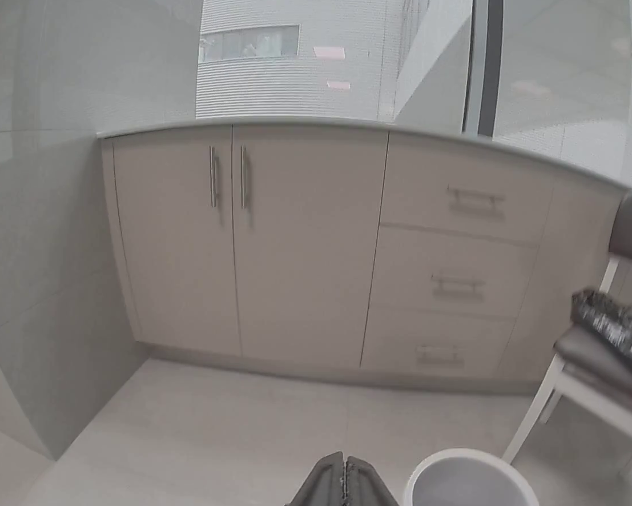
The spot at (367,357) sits 83.2 centimetres from the camera.
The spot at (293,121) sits 67.5 centimetres from the camera.
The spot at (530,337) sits 74.5 centimetres from the camera.
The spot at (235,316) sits 84.3 centimetres from the camera.
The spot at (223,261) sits 79.8 centimetres from the camera.
